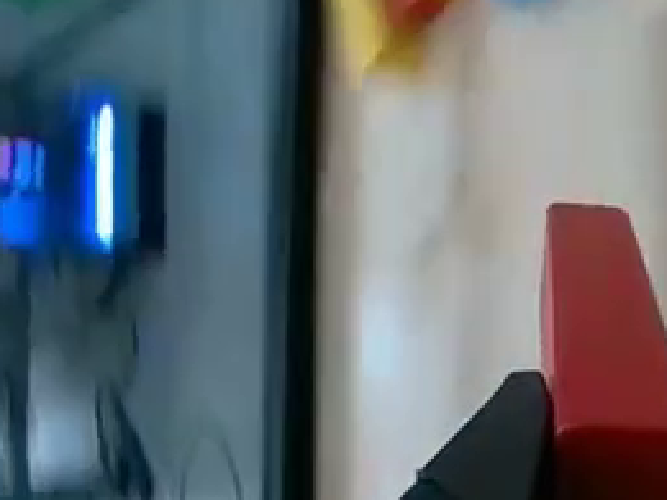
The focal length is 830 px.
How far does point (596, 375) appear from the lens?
0.290ft

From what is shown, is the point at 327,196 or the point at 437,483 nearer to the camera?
the point at 437,483

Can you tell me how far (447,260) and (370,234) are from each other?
57mm

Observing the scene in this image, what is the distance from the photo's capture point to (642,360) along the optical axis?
0.091 metres

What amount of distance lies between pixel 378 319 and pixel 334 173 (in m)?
0.080

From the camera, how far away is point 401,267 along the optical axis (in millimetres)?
364

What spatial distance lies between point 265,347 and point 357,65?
0.145 m

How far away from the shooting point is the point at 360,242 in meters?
0.390

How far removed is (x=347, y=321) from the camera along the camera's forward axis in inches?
15.61

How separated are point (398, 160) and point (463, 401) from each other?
112 millimetres

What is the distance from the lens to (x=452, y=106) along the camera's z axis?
34.2cm

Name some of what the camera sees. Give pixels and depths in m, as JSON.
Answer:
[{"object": "red block", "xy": [619, 357], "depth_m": 0.092}]

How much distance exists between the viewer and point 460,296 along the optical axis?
32.9 cm

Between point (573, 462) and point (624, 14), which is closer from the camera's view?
point (573, 462)

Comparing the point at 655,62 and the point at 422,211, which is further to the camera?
the point at 422,211

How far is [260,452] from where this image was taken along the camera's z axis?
42.0cm

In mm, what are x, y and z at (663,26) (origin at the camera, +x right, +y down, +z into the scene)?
(105, -73, 253)

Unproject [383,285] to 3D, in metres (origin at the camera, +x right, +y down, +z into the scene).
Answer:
(0.023, 0.016, 0.374)
